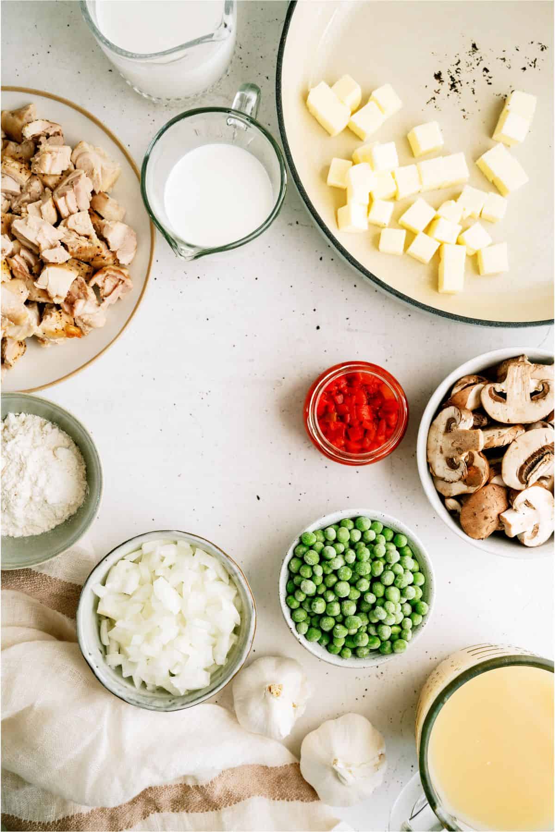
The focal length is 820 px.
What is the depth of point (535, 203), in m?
0.55
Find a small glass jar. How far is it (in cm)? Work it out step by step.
Position in the image: (341, 452)
Opposite edges: (342, 363), (366, 464)
Apparent size = √((366 - 342)² + (464 - 363)²) = 104 px
Actual size ≈ 6.9 cm
Distance from the camera = focal length · actual size / apparent size = 820 · 6.9 / 104 = 54.4 cm
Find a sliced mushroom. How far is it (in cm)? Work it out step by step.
Position in the image: (452, 443)
Opposite edges: (448, 495), (459, 407)
Apparent size = √((459 - 448)² + (495 - 407)²) = 89 px
Actual size ≈ 5.6 cm
Distance from the camera = focal length · actual size / apparent size = 820 · 5.6 / 89 = 51.6 cm
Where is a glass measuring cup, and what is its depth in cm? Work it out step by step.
Position in the image: (200, 136)
Opposite edges: (156, 225), (259, 89)
Apparent size = √((259 - 156)² + (225 - 89)²) = 171 px
Actual size ≈ 10.9 cm
Distance from the camera = focal length · actual size / apparent size = 820 · 10.9 / 171 = 52.3 cm
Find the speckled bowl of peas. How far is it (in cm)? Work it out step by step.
Position in the image: (356, 588)
Opposite edges: (356, 510), (356, 666)
Apparent size = 666 - 510 = 156 px
Actual size ≈ 10.0 cm
Distance from the camera = focal length · actual size / apparent size = 820 · 10.0 / 156 = 52.6 cm
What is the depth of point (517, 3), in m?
0.55
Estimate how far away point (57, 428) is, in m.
0.53
